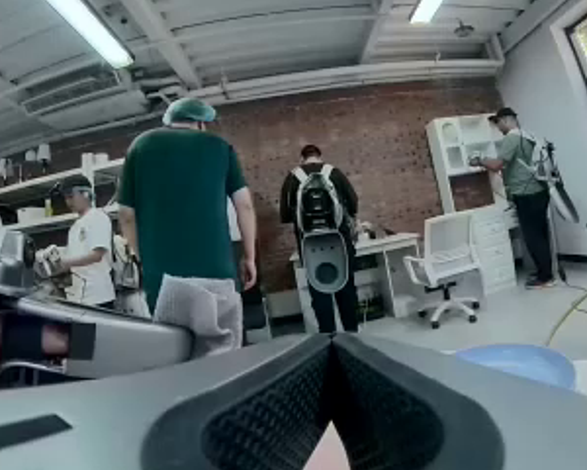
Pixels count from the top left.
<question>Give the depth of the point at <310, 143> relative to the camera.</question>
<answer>10.1 feet</answer>
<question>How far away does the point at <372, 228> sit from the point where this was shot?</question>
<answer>9.9 feet</answer>
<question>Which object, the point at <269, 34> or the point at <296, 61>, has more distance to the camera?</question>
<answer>the point at <296, 61></answer>
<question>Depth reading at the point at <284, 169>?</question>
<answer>10.2 feet</answer>
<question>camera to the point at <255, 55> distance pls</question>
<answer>9.2 feet</answer>
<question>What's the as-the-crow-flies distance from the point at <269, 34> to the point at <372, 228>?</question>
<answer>7.3 feet</answer>
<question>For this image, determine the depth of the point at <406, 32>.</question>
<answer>8.4 feet</answer>
